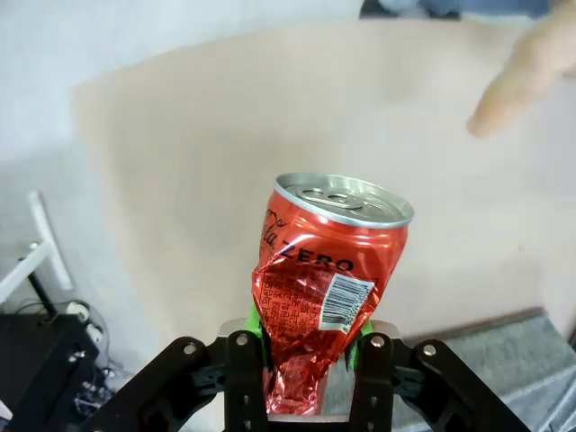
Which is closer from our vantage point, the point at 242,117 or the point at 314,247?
the point at 314,247

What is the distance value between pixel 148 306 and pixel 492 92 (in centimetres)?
30.9

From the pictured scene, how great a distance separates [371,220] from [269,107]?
0.371ft

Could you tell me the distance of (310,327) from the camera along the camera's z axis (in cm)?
11.0

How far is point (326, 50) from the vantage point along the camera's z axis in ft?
0.58

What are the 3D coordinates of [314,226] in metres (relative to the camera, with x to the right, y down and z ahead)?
(0.010, 0.001, 0.103)

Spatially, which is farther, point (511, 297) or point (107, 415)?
point (511, 297)

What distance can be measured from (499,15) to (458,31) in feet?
0.16

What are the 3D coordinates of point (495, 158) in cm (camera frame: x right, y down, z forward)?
(16.9, -5.1, 21.7)

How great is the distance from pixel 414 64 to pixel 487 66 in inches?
2.57

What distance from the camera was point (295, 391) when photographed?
0.12m

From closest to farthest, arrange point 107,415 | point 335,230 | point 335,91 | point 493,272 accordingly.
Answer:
point 107,415 → point 335,230 → point 335,91 → point 493,272

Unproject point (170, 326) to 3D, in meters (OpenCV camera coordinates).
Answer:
(-0.089, 0.082, 0.243)

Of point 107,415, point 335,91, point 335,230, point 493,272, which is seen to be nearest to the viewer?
point 107,415

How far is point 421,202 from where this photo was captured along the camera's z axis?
225 millimetres

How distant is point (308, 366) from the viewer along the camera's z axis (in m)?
0.11

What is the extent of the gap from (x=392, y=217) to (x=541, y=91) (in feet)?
0.75

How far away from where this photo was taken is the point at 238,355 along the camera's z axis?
0.10 metres

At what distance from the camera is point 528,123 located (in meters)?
0.21

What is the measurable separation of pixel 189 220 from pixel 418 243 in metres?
0.17

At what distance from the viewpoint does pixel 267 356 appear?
11.5cm

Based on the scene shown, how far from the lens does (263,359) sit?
0.11 meters

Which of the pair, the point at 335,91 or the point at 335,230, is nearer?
the point at 335,230
